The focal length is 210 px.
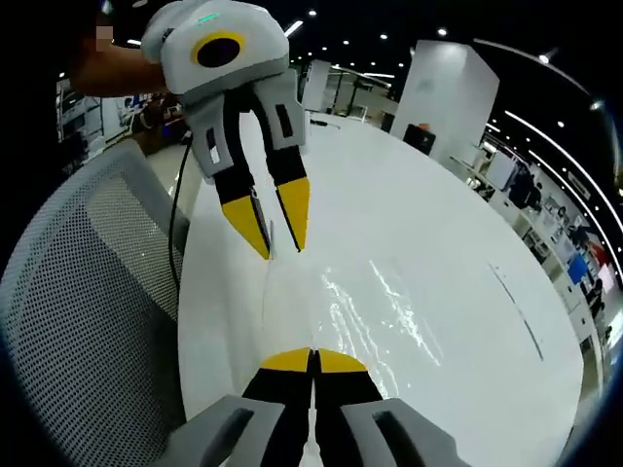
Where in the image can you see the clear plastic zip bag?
(365, 311)

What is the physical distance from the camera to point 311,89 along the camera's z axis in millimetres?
4009

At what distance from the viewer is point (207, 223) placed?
0.266 metres

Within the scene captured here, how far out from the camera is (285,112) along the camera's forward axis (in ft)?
0.374

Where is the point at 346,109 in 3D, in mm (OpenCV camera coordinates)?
(800, -3253, 4048)

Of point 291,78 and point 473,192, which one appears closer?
point 291,78

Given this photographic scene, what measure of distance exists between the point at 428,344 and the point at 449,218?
380 mm

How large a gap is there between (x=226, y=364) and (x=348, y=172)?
470 millimetres

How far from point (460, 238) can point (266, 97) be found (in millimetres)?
474

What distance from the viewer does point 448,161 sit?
1.835 meters

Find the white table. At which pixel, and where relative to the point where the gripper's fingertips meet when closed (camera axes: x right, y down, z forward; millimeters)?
(438, 243), offset (235, -61, 220)

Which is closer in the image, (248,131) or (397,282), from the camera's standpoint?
(397,282)

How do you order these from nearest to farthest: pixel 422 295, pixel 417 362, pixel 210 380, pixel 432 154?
pixel 210 380 → pixel 417 362 → pixel 422 295 → pixel 432 154

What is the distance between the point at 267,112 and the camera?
0.112 m

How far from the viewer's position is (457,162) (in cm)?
177.3

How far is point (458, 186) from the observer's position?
71.9 centimetres

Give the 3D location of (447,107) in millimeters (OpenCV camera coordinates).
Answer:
(1456, -1502, 1474)

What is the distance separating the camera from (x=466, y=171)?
1.748 metres

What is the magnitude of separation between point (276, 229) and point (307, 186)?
161 mm
